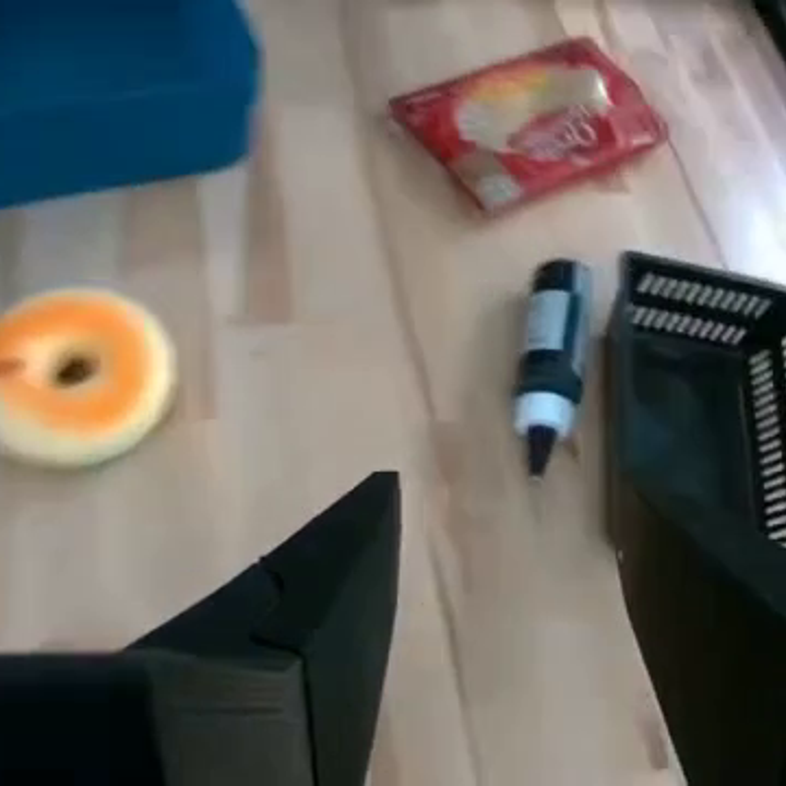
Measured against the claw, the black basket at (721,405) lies right.
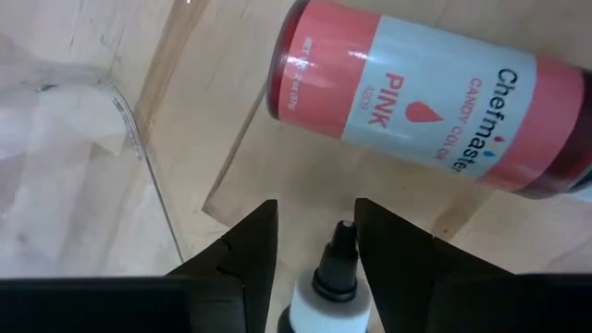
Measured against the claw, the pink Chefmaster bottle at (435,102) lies right.
